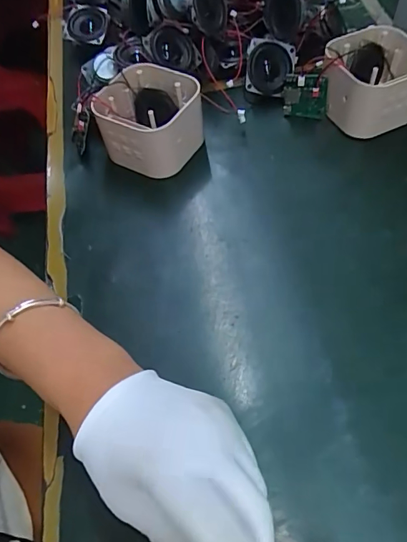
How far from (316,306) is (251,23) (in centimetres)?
35.5

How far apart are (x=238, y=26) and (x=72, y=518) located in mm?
519

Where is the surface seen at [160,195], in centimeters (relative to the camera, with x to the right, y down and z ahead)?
(-4.2, -7.5, 44.6)

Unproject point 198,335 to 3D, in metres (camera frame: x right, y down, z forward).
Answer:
(-0.004, 0.052, 0.354)

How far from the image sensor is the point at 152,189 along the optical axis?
17.82 inches

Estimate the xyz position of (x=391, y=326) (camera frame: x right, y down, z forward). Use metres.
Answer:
(0.148, 0.044, 0.339)

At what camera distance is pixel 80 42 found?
0.572 m

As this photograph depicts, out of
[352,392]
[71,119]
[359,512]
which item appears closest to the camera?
[359,512]

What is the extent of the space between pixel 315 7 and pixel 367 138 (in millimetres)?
196

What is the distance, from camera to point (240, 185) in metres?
0.439

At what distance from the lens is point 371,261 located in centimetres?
37.4

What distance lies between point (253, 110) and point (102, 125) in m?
0.167

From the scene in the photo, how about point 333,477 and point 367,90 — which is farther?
point 367,90

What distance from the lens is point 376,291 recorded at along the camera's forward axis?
35.9cm

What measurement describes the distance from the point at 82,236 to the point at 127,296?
0.083 m

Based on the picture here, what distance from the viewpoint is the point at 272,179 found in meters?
0.438

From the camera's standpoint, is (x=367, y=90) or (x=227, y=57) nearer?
(x=367, y=90)

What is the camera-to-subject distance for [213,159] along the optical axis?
45.8cm

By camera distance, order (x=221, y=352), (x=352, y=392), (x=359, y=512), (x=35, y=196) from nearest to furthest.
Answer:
(x=359, y=512), (x=352, y=392), (x=221, y=352), (x=35, y=196)

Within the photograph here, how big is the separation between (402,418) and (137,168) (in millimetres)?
328

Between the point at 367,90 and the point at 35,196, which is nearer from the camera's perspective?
the point at 367,90

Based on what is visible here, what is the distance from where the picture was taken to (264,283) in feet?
1.228

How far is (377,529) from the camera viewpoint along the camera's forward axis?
26.4cm
